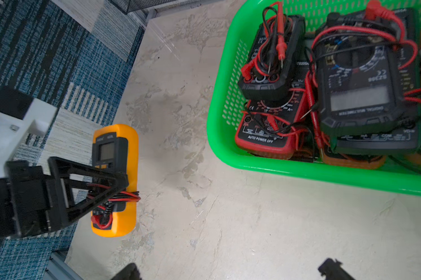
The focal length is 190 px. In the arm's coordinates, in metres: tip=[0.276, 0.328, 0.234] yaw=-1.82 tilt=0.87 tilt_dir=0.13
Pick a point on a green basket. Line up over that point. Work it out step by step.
Green basket: at (345, 175)
Spot straight below the gripper: (291, 250)
Gap right in the image ≈ 0.072 m
Gap up in the image ≈ 0.074 m
Image right, in the arm's axes = (cos(yaw), sin(yaw)) = (cos(-1.82), sin(-1.82)) = (-0.247, -0.969)
Image up, in the arm's axes = (-sin(yaw), cos(yaw)) = (0.969, -0.247)
Move = gap right · image right + gap up · image up = 0.072 · (-0.247, -0.969) + 0.074 · (0.969, -0.247) = (0.054, -0.088) m
Goal = tip + move = (0.276, 0.328) + (0.054, -0.088) = (0.330, 0.240) m
Length of the move = √(0.054² + (-0.088)²) = 0.103 m
Lined up to begin with (within 0.02 m)? 0.103 ≥ 0.02, so no
